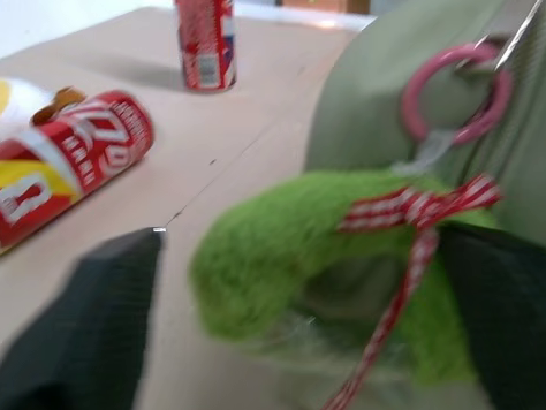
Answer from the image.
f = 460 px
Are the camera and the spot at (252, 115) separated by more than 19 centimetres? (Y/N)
Y.

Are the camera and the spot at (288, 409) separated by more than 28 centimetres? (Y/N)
N.

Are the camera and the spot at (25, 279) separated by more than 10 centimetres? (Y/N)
Y.

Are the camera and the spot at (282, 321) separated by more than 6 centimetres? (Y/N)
Y.

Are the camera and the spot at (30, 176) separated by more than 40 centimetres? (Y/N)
N.

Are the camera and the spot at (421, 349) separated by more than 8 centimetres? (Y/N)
Y.

